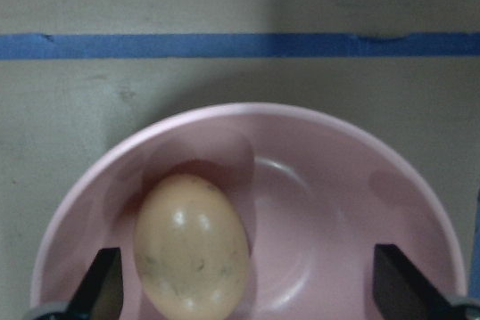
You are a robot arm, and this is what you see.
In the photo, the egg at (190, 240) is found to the left of the gripper.
